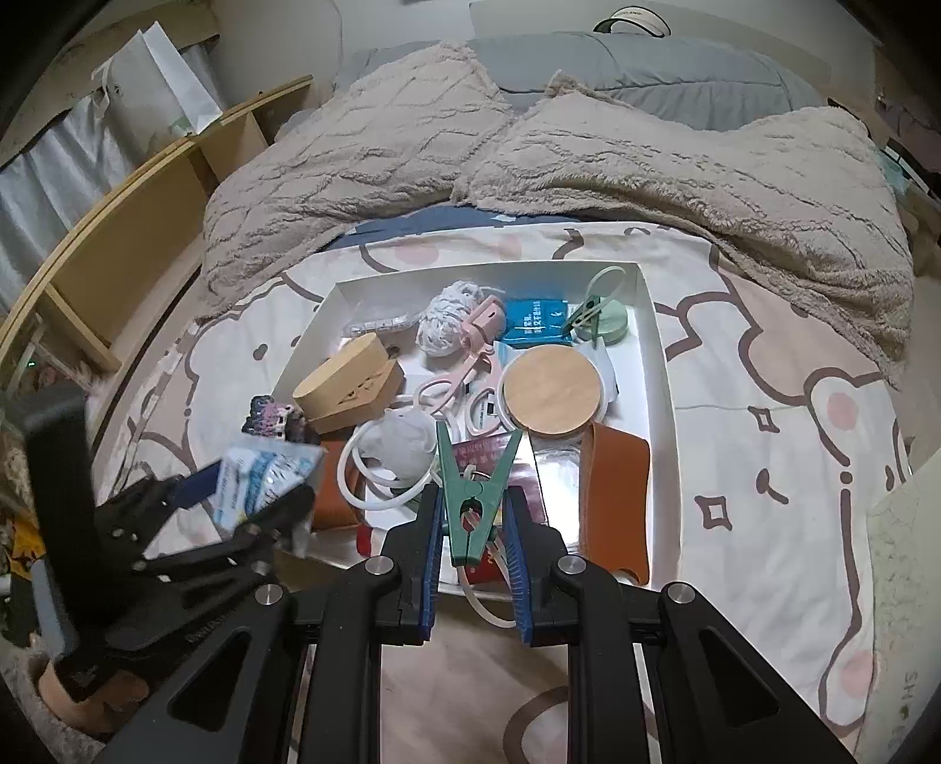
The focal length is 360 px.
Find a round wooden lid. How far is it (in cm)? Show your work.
Pixel: (550, 385)
Edge pixels: (521, 355), (583, 425)
Span in the image = √((583 - 521)² + (425 - 355)²) = 94 px
True span ≈ 6.5 cm
Distance = focal length × true span / span in the image = 360 × 6.5 / 94 = 24.9 cm
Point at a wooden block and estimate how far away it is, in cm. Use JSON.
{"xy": [318, 396], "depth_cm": 26.6}
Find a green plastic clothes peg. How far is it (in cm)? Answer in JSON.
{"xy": [481, 497], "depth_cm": 11.4}
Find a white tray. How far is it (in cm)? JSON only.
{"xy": [641, 409], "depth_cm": 25.6}
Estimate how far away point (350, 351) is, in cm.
29.3
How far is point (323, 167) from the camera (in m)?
0.475
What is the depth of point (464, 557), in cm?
10.4
